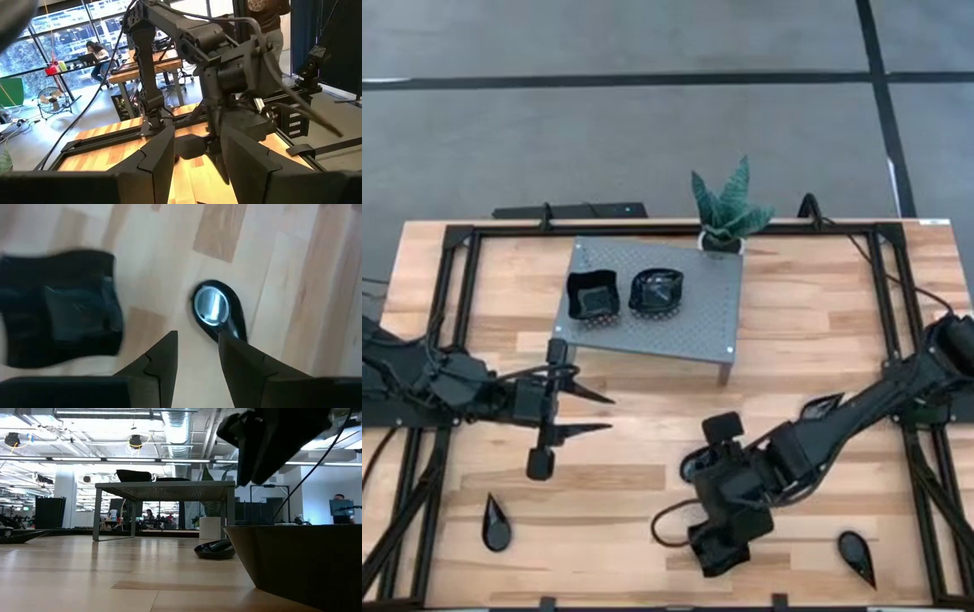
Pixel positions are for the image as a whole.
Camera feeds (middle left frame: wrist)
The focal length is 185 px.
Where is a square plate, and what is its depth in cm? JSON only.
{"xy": [62, 317], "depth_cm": 17.1}
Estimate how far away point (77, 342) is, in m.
0.17
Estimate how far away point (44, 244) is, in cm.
17.1
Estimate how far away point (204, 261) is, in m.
0.20
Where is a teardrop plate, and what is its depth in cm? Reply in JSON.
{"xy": [215, 309], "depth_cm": 19.0}
